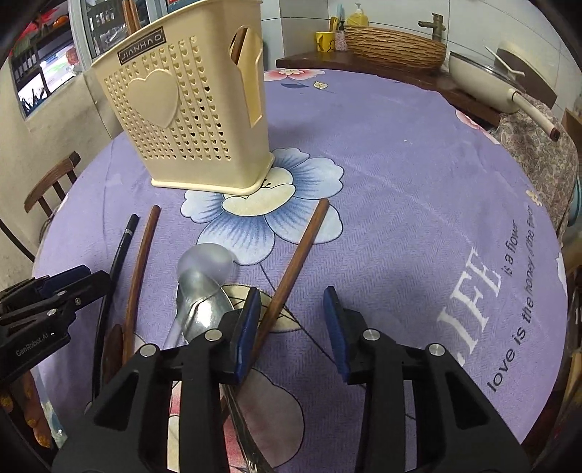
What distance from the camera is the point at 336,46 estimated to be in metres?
0.728

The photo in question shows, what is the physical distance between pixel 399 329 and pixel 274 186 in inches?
5.67

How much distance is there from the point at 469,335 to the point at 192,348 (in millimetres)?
149

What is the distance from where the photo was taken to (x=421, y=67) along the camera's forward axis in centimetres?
47.2

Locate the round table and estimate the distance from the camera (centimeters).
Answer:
(400, 164), 19.2 centimeters

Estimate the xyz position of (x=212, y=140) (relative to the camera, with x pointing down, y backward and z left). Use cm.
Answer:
(-6.9, -14.8, 5.7)

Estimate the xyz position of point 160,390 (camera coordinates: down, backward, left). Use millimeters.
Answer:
(53, -52, 44)

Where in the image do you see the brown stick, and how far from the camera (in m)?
[298, 251], 0.144 m

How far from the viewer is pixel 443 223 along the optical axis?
14.6 centimetres

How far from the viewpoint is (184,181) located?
0.636 feet

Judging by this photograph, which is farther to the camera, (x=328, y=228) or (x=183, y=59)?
(x=328, y=228)

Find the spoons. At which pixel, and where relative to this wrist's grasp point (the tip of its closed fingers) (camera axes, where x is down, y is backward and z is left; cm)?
(204,284), offset (-0.6, 0.2, 5.4)

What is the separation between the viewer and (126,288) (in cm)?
13.7

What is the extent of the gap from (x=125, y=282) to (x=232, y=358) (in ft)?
0.436

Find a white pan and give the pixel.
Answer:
(509,87)

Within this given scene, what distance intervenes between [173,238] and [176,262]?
0.078 ft

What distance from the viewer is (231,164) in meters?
0.163

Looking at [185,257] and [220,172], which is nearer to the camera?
[185,257]

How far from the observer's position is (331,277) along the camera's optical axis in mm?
133

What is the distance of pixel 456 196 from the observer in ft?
0.530

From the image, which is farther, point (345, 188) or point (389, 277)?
point (345, 188)
